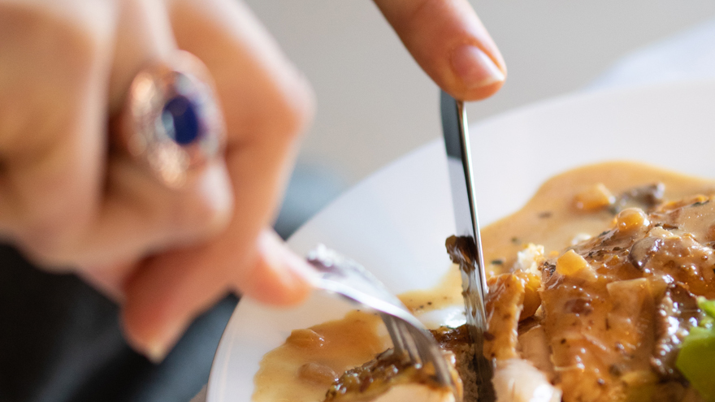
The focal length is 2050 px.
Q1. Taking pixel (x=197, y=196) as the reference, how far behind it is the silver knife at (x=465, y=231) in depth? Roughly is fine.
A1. 15 cm

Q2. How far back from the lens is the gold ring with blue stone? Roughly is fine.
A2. 34 cm

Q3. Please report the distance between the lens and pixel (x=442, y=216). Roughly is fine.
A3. 51 cm

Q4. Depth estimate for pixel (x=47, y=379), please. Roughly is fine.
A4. 60 cm

